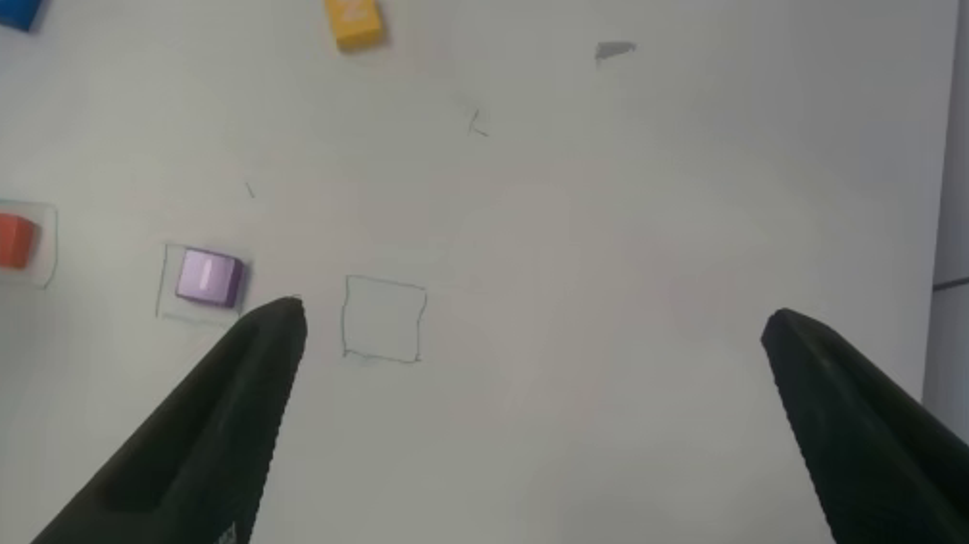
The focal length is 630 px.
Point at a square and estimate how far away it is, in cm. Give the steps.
Location: (385, 304)
Endpoints: (342, 314), (420, 324)
Size in the image = √((420 - 342)² + (324 - 314)²) = 79 px
Actual size ≈ 4.8 cm
Depth = focal length · actual size / size in the image = 630 · 4.8 / 79 = 38.3 cm
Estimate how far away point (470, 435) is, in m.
0.385
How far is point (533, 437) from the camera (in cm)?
38.8
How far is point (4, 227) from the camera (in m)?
0.353
